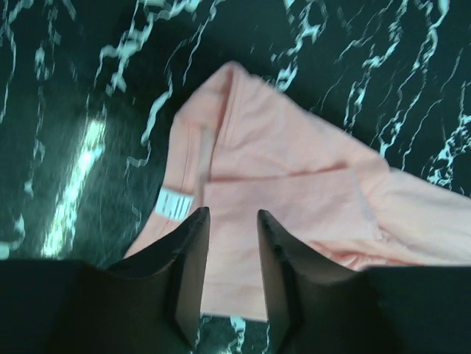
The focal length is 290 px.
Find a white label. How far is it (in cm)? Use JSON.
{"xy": [174, 204], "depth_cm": 26.6}
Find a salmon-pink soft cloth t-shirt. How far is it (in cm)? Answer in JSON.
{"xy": [247, 153], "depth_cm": 27.0}
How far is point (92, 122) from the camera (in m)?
0.239
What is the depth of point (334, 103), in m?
0.301
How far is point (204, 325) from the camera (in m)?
0.318
